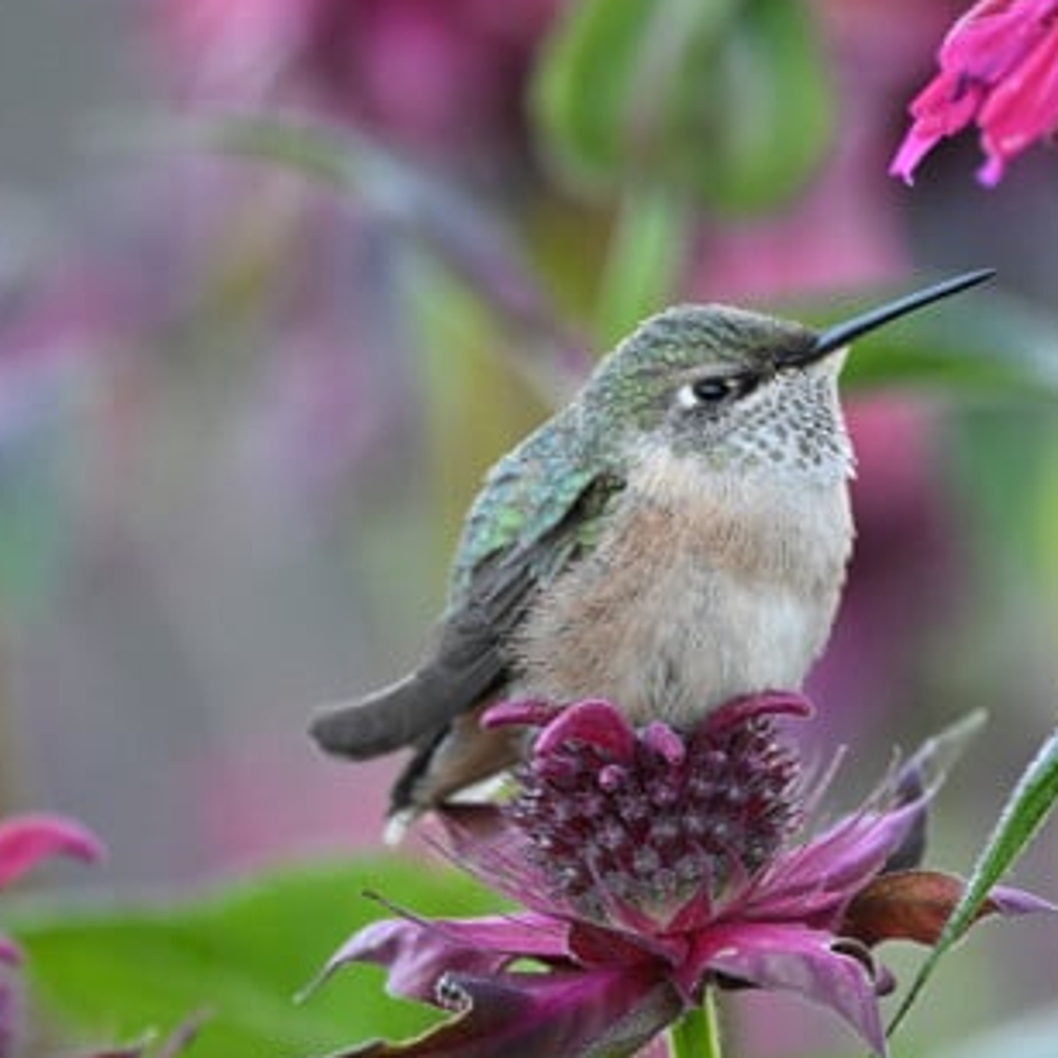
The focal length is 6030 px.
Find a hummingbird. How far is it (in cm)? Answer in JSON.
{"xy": [639, 542], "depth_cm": 52.8}
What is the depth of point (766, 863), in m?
0.489
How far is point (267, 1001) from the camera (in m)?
0.620
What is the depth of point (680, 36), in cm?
63.4
